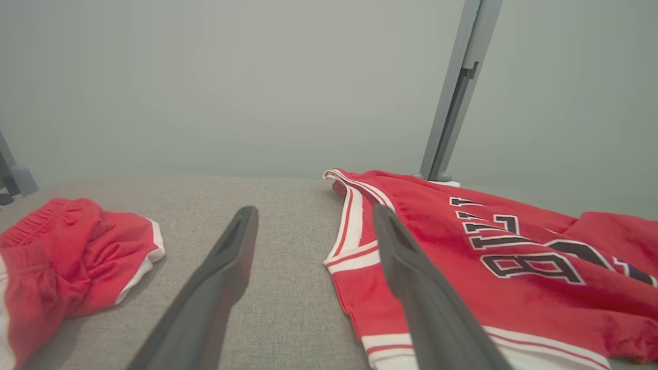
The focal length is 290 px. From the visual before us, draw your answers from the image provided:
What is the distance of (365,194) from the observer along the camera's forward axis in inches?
12.58

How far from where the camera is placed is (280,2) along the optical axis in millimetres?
515

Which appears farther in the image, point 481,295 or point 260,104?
point 260,104

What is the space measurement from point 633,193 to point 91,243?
1171 millimetres

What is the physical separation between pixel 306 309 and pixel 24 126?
29.99 inches

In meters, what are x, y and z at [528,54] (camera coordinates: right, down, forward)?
(0.410, -0.269, 0.596)

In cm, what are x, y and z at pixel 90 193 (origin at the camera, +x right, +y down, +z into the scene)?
(-29.7, 1.0, 33.9)

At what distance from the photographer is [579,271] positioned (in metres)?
0.21

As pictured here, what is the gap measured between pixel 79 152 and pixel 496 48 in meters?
0.92

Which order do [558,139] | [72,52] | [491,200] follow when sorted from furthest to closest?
[558,139]
[72,52]
[491,200]

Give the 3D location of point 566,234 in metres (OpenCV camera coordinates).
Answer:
(0.232, 0.048, 0.279)

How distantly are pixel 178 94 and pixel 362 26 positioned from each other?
1.264ft

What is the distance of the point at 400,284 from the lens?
0.263ft

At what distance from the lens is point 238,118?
1.995 feet

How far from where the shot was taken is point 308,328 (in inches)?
7.65

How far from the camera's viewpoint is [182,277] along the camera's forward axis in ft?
0.73

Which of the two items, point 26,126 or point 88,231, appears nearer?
point 88,231

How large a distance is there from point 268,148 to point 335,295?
0.48 meters

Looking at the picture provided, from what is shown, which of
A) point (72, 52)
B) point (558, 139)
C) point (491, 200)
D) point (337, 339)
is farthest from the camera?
point (558, 139)

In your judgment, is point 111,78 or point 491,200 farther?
point 111,78

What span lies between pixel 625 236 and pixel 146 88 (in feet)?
2.50

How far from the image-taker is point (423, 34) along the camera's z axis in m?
0.56

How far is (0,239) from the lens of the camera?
0.19 meters
